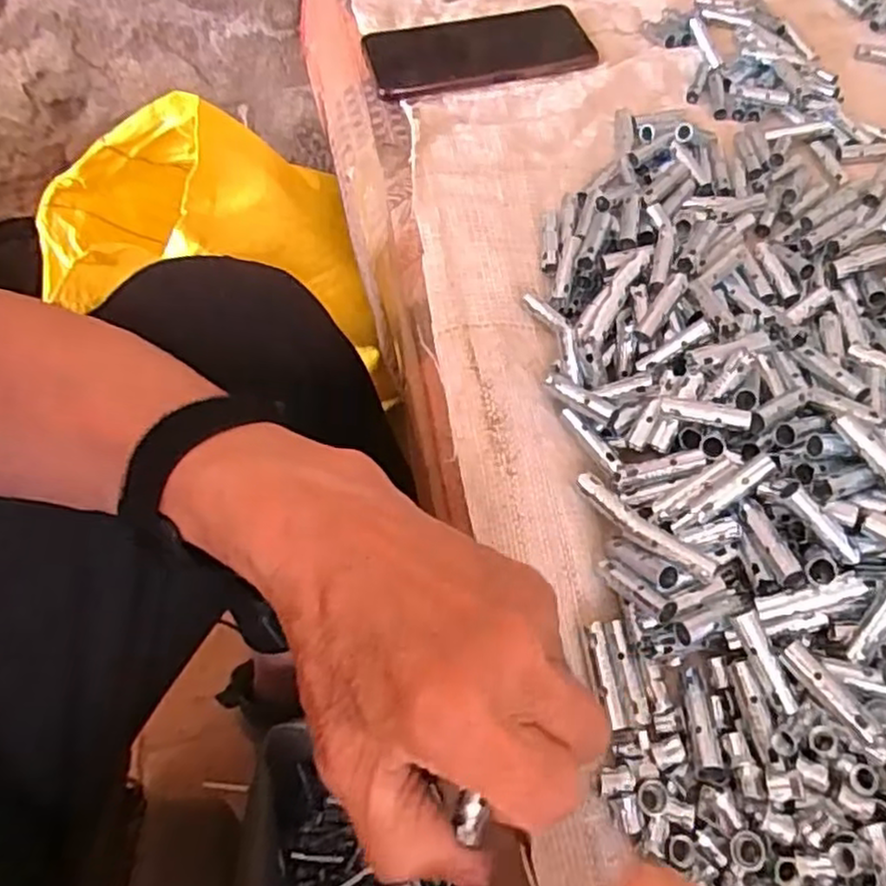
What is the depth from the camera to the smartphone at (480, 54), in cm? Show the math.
Edges: (369, 71), (589, 36)
Physical size parallel to the image plane ≈ 17.1 cm
Size in pixels = sqrt((589 - 369)^2 + (71 - 36)^2) = 223 px
Focal length ≈ 690 px
Distance = focal length * physical size / size in pixels = 690 * 17.1 / 223 = 52.9 cm
